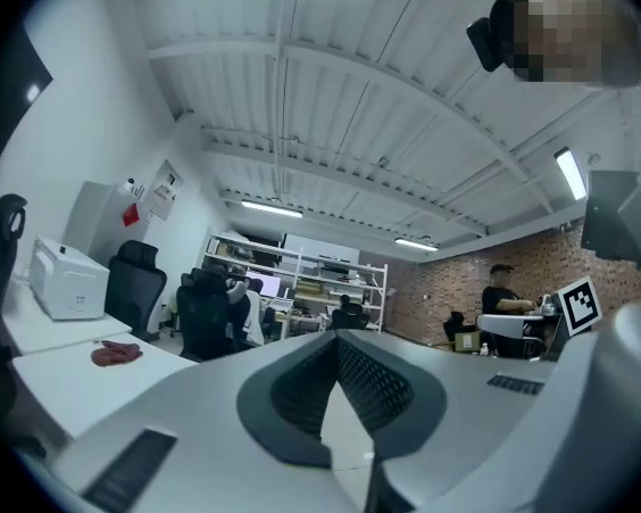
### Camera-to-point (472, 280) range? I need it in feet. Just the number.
13.3

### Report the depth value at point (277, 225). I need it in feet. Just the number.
18.0

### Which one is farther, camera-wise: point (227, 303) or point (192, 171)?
point (192, 171)

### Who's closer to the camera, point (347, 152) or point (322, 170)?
point (347, 152)

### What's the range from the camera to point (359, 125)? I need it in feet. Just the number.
6.5

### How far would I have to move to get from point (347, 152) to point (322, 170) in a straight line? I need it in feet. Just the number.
2.0

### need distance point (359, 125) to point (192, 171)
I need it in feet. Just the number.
10.1

